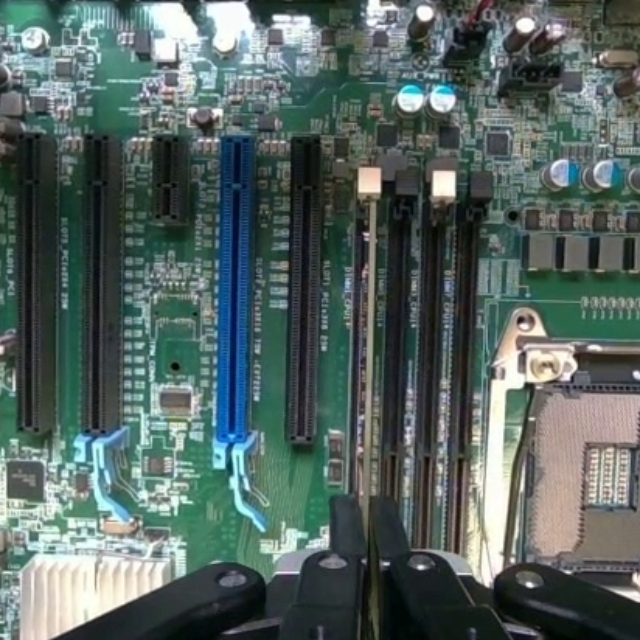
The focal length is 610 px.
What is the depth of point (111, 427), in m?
0.19
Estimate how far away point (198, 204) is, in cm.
18.9
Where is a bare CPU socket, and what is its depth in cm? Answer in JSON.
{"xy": [611, 474], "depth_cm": 18.8}
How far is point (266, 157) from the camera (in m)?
0.19
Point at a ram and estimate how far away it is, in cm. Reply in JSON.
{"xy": [365, 358], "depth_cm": 18.5}
